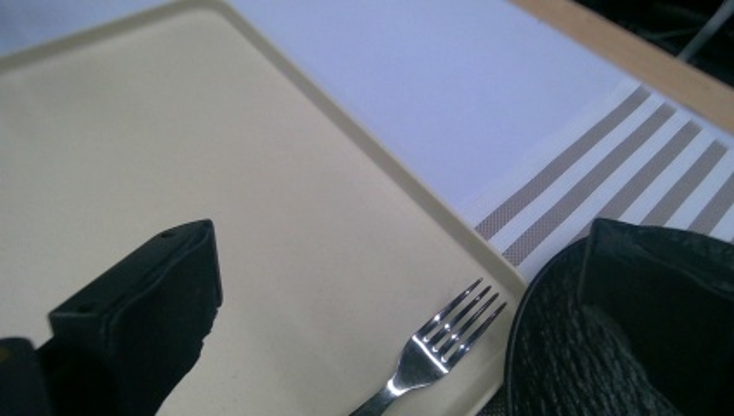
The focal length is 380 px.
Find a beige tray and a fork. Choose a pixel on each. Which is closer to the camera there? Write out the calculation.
Beige tray: at (168, 129), depth ≈ 25.8 cm
Fork: at (430, 356), depth ≈ 19.2 cm
Comparison: 19.2 < 25.8
Answer: fork
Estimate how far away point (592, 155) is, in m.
0.270
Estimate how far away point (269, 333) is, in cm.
19.3
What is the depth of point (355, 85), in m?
0.295
